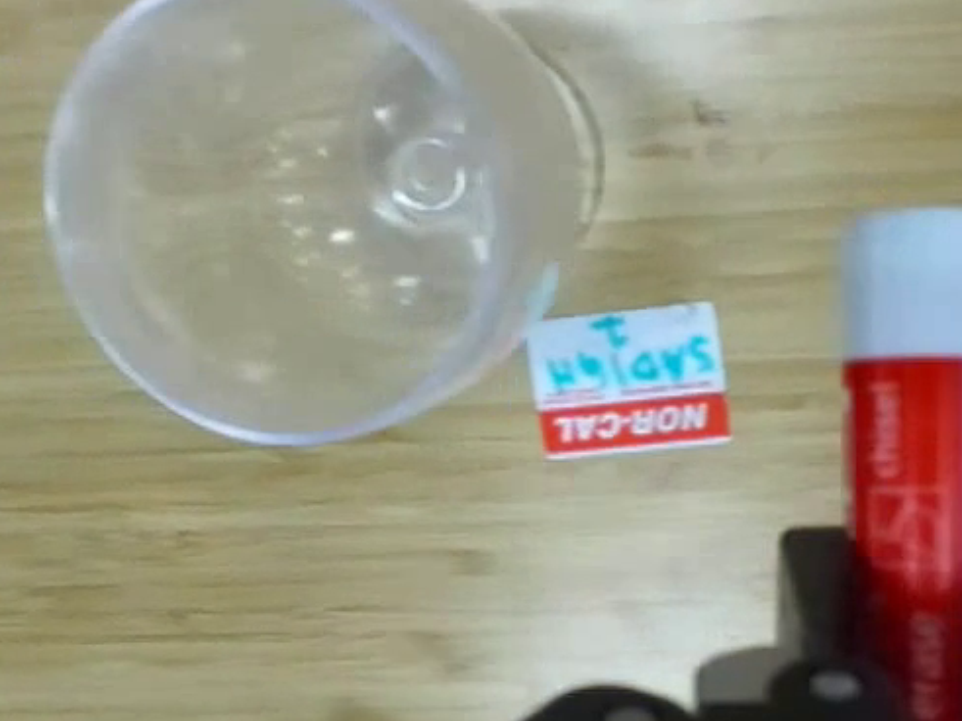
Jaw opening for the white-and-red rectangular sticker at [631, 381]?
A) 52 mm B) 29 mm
A
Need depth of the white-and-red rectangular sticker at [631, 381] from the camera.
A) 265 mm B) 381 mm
B
